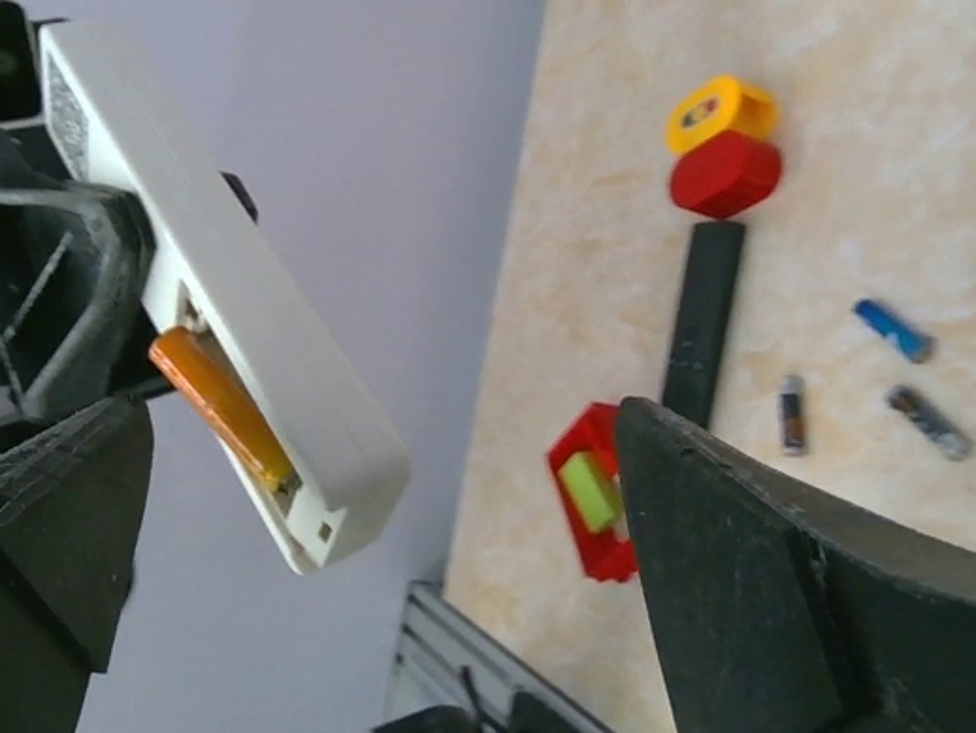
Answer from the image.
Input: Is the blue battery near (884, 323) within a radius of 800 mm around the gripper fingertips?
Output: Yes.
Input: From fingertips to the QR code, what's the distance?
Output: 120 mm.
